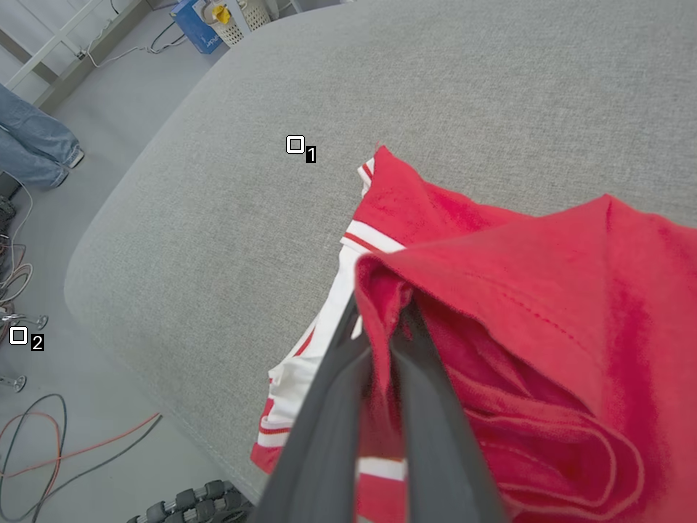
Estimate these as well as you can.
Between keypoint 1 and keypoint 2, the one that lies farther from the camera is keypoint 2.
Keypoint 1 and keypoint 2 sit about 70.6 inches from each other.
